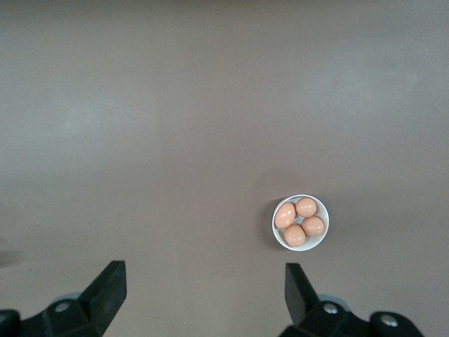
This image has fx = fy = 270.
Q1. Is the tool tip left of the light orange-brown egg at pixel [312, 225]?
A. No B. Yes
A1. B

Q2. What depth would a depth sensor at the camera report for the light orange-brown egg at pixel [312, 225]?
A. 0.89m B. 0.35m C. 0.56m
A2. C

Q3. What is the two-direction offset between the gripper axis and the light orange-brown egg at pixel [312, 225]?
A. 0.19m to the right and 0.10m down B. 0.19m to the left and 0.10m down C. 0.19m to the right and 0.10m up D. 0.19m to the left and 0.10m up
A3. A

